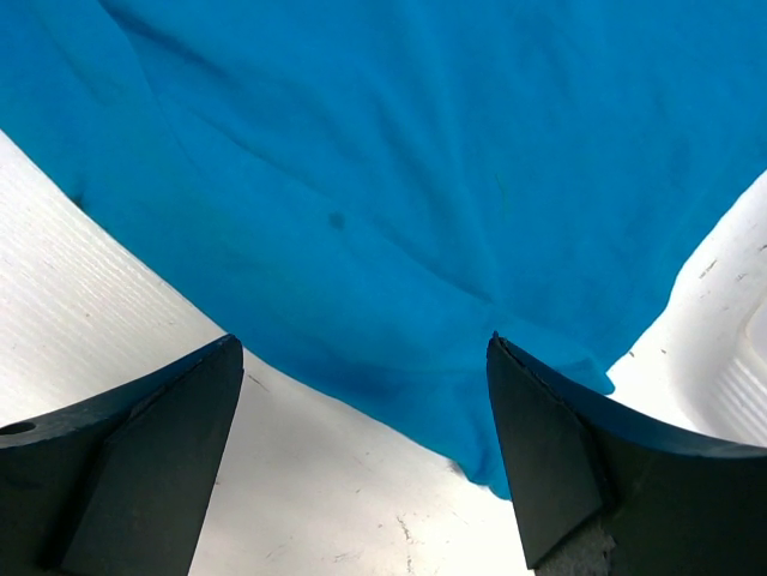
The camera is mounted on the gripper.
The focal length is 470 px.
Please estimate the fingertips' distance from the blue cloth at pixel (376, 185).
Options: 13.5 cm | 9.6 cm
9.6 cm
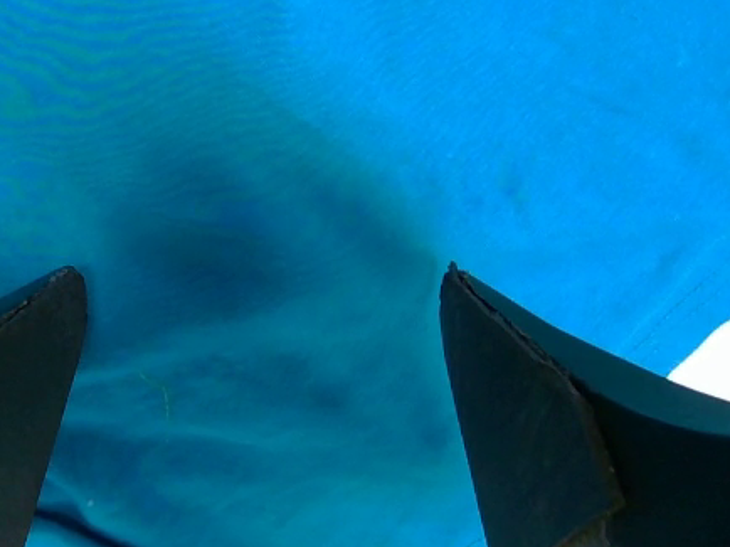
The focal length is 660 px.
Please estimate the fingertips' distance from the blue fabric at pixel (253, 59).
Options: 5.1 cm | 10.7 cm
5.1 cm
